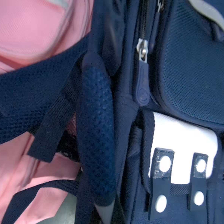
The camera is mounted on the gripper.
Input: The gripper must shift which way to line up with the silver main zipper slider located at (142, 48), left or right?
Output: right
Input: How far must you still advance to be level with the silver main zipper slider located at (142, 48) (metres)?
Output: 0.03
